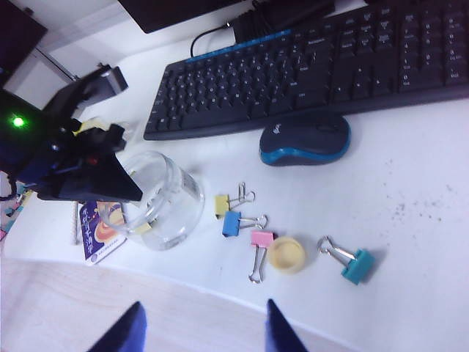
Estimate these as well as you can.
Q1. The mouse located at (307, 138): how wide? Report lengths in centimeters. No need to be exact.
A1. Probably around 5 centimeters.

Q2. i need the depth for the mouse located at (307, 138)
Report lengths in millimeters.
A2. Somewhere near 329 millimeters.

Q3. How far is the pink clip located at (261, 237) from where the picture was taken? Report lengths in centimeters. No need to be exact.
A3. I'd say 32 centimeters.

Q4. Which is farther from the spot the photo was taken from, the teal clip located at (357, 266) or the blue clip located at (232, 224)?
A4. I think the blue clip.

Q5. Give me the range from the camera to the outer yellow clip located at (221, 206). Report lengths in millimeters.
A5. I'd estimate 371 millimeters.

